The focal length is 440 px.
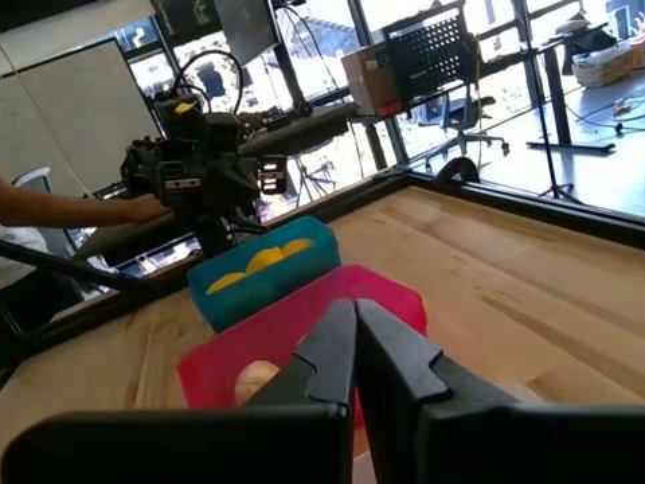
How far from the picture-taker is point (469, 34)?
7.898 ft

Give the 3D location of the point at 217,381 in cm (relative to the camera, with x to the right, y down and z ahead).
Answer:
(-9.2, 12.2, 38.0)

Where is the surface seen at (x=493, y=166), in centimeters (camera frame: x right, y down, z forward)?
(130.6, -57.8, 333.1)

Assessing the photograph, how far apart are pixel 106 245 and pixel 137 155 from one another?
0.328 m

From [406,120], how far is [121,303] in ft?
10.950

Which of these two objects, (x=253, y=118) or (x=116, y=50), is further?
(x=116, y=50)

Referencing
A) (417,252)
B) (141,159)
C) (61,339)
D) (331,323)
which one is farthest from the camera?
(141,159)

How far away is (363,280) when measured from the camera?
1.320ft

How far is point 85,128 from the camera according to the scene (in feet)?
9.250

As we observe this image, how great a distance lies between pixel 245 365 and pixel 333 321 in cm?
32.4

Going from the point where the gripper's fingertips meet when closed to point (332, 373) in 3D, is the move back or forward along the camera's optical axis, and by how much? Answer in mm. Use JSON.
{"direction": "back", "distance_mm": 42}

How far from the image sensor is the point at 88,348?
64.5 centimetres

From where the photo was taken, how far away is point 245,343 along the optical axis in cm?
39.1

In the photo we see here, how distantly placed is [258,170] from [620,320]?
0.456m

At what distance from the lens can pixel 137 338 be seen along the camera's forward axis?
614 millimetres

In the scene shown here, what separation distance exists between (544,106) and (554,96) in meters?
0.425

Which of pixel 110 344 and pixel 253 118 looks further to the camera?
pixel 253 118

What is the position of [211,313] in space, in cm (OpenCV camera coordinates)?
(-12.5, 8.1, 49.1)

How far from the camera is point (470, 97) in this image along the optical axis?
3314 mm

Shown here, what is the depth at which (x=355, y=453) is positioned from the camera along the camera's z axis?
297mm

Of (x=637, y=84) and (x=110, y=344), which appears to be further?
(x=637, y=84)

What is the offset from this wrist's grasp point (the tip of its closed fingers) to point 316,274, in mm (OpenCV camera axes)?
(-17, 21, 412)

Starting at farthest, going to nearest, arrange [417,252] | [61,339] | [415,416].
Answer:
[61,339]
[417,252]
[415,416]

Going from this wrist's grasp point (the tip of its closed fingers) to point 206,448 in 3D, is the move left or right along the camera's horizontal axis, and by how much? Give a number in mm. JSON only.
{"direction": "left", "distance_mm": 19}

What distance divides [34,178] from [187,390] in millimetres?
2046

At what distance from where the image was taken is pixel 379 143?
2737mm

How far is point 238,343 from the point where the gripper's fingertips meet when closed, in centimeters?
30.0
